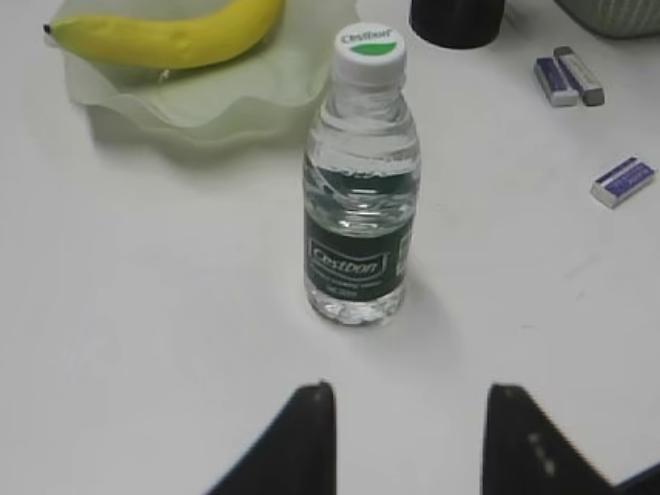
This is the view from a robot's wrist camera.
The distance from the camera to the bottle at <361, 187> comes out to 13.9 inches.
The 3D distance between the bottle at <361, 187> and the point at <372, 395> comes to 4.7 inches.
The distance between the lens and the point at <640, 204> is 19.7 inches.
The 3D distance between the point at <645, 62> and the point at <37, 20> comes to 19.4 inches.
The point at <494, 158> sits 20.9 inches from the camera.
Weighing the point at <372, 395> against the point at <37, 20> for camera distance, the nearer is the point at <372, 395>.
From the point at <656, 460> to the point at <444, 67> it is 13.6 inches.
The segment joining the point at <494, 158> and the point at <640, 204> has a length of 4.1 inches.
